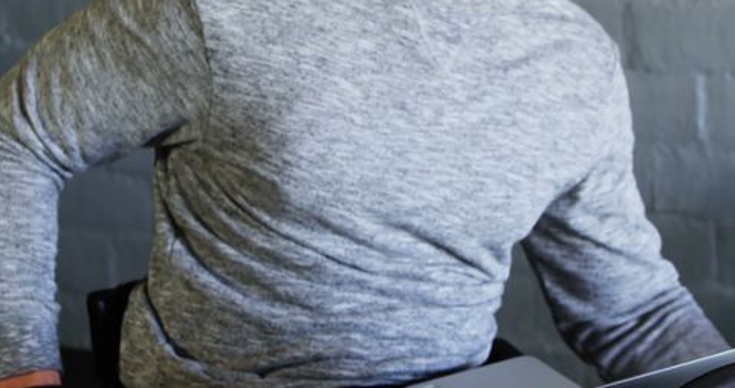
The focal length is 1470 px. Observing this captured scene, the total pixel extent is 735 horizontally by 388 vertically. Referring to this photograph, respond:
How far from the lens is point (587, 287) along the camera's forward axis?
155cm

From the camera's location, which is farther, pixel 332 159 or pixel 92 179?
pixel 92 179

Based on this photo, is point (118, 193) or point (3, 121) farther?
point (118, 193)

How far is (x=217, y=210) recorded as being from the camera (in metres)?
1.37

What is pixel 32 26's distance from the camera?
2.77m

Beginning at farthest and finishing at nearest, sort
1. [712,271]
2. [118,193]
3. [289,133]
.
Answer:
[118,193] > [712,271] > [289,133]

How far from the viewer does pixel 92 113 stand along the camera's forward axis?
1341mm

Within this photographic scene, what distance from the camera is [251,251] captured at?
4.49 feet

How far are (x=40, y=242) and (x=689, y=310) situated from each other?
26.5 inches

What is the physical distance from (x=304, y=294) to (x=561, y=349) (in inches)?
48.5

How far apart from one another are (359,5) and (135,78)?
216mm

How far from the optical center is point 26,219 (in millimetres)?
1361

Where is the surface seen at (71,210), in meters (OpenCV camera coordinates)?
(-0.57, 0.03, 2.86)

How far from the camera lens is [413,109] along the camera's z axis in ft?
4.45

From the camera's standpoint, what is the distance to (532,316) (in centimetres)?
251

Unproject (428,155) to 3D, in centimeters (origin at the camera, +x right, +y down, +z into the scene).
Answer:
(6, -4, 136)

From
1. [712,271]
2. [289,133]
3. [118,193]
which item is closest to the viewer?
[289,133]

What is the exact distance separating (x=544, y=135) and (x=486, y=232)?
0.11m

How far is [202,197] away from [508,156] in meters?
0.29

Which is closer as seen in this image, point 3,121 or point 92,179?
point 3,121

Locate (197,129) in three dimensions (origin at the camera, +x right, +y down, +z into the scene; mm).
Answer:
(-156, -60, 1358)

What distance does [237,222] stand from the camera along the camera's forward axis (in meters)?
1.36

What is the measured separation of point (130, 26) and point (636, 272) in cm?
59
